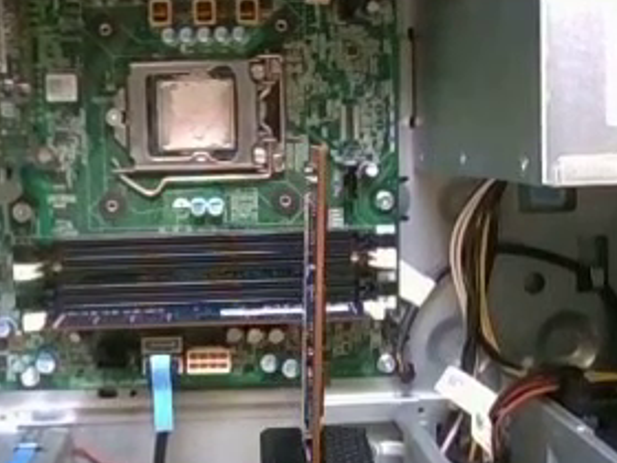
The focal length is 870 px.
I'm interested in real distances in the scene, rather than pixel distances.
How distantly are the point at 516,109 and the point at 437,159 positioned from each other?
9.6cm

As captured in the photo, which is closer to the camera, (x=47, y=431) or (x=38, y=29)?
(x=38, y=29)

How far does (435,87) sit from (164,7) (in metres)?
0.117

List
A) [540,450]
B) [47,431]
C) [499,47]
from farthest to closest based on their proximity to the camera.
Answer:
[47,431]
[540,450]
[499,47]

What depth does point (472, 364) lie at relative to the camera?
1.304 ft

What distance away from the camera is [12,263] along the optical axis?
0.370 m

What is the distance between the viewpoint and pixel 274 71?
1.214 ft

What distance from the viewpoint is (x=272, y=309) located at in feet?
1.197

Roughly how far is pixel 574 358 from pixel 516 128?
0.617 feet

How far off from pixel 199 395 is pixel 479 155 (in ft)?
0.579

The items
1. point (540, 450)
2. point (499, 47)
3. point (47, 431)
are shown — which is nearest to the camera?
point (499, 47)

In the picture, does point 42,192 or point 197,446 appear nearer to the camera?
point 42,192

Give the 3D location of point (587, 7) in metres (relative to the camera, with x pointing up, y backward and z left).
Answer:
(0.061, -0.242, -0.075)

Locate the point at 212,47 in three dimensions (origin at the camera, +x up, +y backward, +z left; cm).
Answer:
(7.9, -37.0, 4.1)

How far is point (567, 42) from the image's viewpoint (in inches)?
9.54

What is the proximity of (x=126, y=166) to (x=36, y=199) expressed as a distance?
42 millimetres

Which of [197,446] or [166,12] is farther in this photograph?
[197,446]

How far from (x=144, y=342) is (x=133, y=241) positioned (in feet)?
0.144

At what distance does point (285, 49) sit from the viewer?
0.374 metres

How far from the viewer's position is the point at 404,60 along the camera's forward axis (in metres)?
0.388

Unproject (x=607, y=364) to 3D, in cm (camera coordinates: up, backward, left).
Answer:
(-6.2, -41.6, -13.8)

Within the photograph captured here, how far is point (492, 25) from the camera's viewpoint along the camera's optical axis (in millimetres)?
282

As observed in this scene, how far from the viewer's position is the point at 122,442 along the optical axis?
39.9 centimetres
